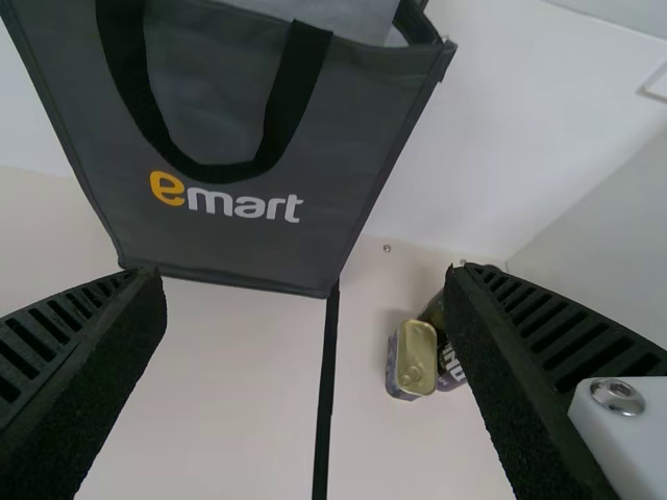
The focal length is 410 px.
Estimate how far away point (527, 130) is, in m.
0.497
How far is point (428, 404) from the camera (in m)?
0.560
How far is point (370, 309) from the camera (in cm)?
61.6
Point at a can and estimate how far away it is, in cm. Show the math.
Pixel: (411, 374)
Edges: (411, 320), (411, 400)
Size in the image = 400 - 320 = 80 px
True size ≈ 10.5 cm
Distance from the camera = focal length × true size / size in the image = 410 × 10.5 / 80 = 53.8 cm
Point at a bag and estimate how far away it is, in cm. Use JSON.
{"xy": [163, 93], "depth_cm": 29.6}
